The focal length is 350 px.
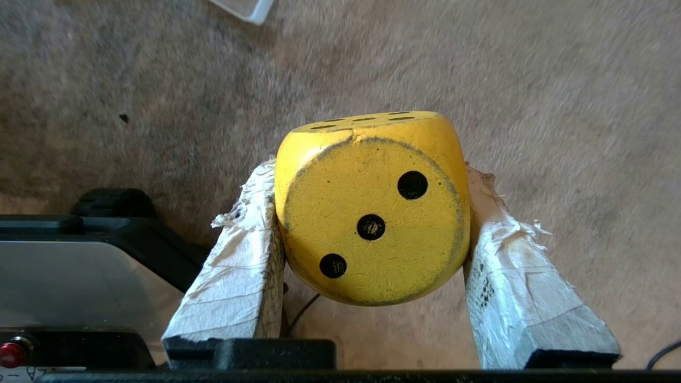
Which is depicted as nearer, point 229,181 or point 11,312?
point 11,312

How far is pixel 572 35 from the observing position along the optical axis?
1.774 feet

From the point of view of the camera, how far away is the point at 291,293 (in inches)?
24.81

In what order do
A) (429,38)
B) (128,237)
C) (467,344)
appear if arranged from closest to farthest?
1. (128,237)
2. (429,38)
3. (467,344)

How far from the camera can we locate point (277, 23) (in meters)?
0.537

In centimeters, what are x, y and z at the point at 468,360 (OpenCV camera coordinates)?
(24.4, 32.4, 66.8)

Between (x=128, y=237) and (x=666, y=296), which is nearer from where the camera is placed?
(x=128, y=237)

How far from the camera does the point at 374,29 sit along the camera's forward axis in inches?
21.22

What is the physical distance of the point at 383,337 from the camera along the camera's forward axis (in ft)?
2.169

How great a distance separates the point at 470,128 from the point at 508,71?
0.104 metres

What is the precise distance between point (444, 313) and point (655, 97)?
0.498 metres

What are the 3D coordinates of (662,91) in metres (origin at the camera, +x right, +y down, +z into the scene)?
(0.519, -0.161, 0.563)

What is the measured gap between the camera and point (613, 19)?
0.538 meters

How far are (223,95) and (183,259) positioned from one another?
28.1cm

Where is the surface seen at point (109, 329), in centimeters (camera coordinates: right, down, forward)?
(-23.9, 14.2, 35.9)

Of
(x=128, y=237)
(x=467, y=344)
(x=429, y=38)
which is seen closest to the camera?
(x=128, y=237)

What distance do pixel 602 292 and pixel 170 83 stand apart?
83.6 centimetres

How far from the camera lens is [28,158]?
578 mm

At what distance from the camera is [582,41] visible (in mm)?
543

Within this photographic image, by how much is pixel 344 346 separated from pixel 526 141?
1.606ft

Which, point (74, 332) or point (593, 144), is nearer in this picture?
point (74, 332)

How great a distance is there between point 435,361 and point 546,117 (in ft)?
1.590

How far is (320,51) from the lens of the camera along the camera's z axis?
546 mm
